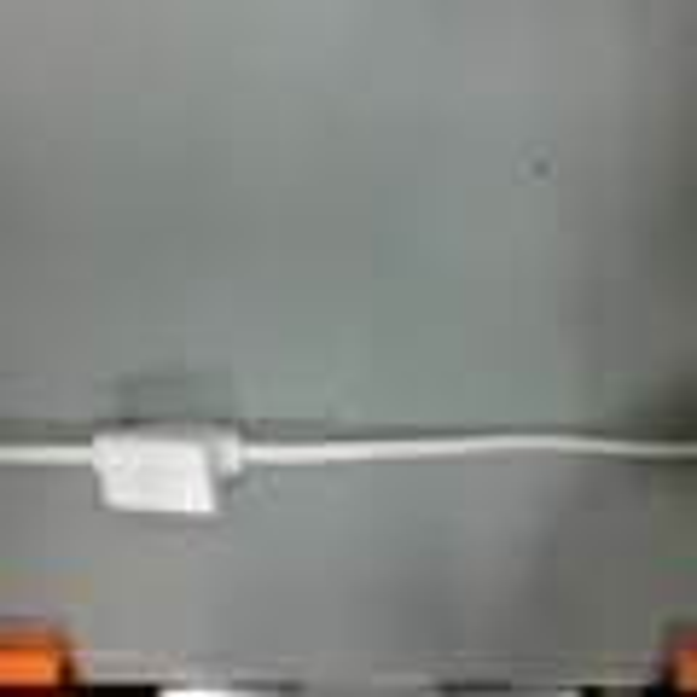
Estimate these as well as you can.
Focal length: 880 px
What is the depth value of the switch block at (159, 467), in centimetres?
32.6 cm from the camera.
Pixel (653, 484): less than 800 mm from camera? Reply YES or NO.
YES
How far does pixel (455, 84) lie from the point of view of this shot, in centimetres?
It's roughly 29.7 cm from the lens.
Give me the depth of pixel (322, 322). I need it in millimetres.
Its depth is about 331 mm.
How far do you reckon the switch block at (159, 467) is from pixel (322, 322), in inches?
3.2 in or so.
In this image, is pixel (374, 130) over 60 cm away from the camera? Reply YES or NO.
NO
